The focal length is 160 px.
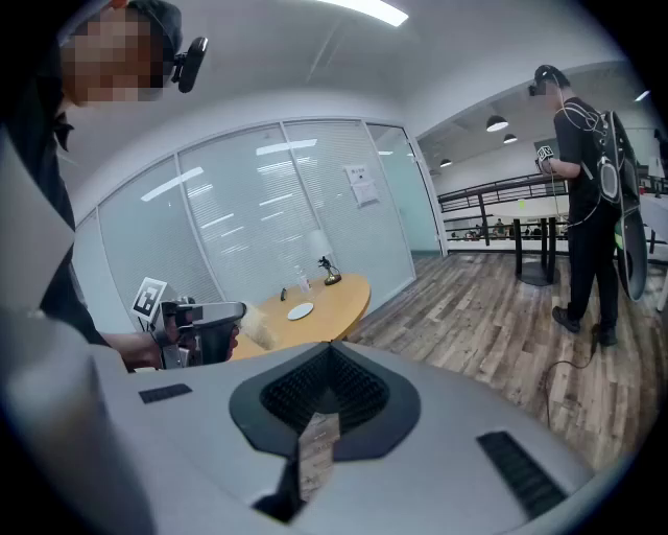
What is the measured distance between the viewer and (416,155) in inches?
85.57

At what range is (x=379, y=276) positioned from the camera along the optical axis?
189.5 cm

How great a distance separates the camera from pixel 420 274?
225.2cm

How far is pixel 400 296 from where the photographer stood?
6.343ft

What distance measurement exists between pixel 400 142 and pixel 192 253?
3230 mm

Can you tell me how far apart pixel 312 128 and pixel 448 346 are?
8.385 feet

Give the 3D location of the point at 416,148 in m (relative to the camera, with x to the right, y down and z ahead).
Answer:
(1.419, -2.011, 2.154)

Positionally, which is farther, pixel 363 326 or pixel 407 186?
pixel 407 186

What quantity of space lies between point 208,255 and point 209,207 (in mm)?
434

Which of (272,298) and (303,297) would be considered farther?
(272,298)

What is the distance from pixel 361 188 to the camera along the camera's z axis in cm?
174.7

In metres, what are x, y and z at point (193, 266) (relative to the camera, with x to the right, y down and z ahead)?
(-1.231, 0.008, 1.110)

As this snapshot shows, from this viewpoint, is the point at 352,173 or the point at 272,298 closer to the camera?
the point at 272,298

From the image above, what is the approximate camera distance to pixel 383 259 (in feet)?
6.290

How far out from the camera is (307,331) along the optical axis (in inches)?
24.97

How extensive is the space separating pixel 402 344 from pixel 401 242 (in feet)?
4.336

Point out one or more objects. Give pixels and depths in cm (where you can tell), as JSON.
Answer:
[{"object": "scrubber", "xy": [256, 334], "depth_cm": 18.3}, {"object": "person", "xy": [585, 210]}, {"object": "plate", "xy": [301, 310], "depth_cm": 83.5}]

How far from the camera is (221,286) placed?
1.220 metres
